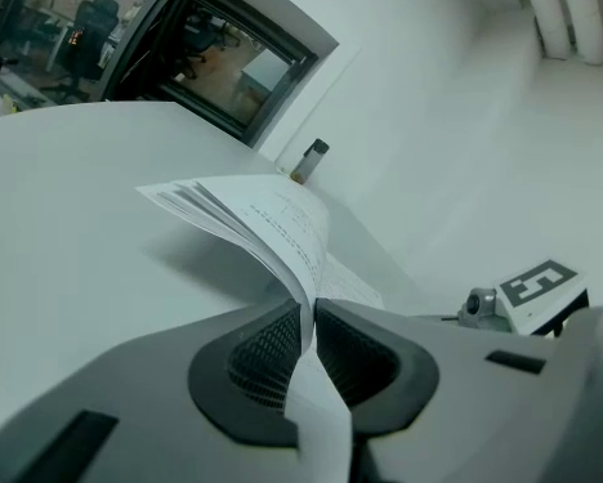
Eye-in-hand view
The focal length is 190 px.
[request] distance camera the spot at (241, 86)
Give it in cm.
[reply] 134.3
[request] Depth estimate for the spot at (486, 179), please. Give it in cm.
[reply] 65.1
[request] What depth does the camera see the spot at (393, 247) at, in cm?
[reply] 79.4
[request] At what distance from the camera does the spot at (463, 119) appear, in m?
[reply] 0.630
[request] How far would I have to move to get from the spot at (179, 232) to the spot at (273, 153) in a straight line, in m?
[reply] 0.718
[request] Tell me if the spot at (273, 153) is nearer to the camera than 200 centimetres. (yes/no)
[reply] Yes
